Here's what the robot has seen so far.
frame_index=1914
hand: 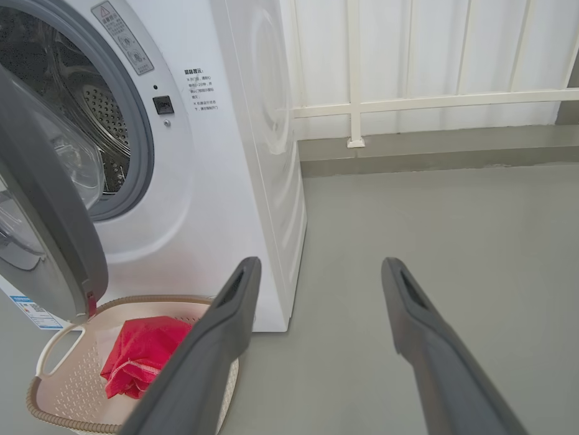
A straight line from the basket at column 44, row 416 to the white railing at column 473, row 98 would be 136cm long.
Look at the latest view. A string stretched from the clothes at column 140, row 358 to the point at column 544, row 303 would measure 73cm.
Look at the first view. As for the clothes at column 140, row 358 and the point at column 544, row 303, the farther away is the point at column 544, row 303.
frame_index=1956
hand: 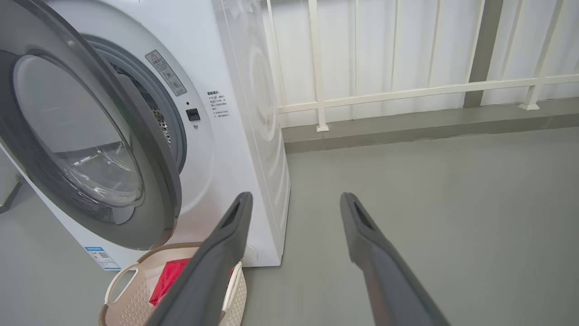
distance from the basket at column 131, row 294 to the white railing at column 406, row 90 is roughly 134cm
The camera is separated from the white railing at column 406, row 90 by 112cm.
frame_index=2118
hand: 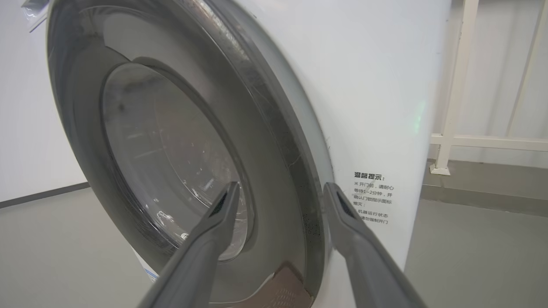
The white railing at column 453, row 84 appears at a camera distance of 72cm.
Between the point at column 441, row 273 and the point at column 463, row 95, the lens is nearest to the point at column 441, row 273.
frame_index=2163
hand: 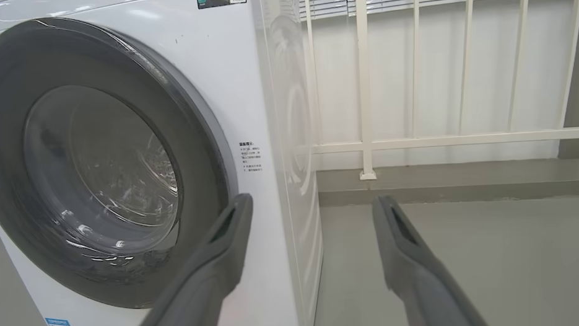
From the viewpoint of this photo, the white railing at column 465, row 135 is 115cm away.
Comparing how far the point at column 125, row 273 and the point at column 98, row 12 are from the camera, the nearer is the point at column 98, row 12.
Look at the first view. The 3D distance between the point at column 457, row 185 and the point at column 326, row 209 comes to 46cm.
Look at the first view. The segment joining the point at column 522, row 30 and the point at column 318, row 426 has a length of 132cm.
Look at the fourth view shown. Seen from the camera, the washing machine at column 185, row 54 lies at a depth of 40cm.
